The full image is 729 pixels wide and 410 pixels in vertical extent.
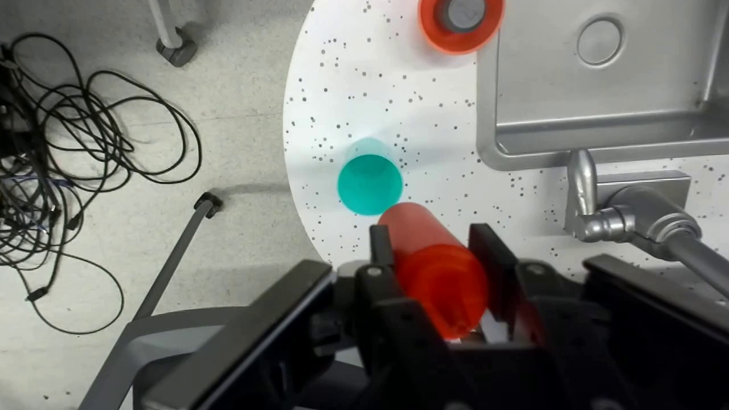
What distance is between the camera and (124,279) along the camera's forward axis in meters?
1.077

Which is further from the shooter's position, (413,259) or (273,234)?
(273,234)

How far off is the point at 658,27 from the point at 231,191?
2.753 feet

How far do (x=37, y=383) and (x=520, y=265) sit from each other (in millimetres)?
1569

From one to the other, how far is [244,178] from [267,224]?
0.123 metres

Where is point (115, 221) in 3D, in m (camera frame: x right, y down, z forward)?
(-0.601, 0.041, 1.013)

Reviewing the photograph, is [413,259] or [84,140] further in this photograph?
[84,140]

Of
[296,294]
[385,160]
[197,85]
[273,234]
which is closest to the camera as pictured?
[296,294]

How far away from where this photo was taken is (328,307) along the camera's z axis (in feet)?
0.384

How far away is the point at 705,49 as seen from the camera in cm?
38.2

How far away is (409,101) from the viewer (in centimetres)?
33.8

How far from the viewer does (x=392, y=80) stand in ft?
1.090

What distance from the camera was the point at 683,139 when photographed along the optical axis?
0.347 metres

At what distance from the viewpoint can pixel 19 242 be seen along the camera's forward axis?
3.386 ft

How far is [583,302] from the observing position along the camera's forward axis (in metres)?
0.110

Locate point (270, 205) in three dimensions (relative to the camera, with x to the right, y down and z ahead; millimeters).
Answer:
(-220, 2, 986)

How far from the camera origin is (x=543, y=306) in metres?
0.101

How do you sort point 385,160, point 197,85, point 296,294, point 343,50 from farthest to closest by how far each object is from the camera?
point 197,85 → point 343,50 → point 385,160 → point 296,294

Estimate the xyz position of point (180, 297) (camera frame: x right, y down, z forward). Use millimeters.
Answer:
(-479, 242, 1093)

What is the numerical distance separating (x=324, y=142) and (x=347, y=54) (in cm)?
7.2

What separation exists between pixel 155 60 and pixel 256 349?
938mm

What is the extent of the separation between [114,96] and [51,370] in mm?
854

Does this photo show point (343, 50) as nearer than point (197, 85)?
Yes
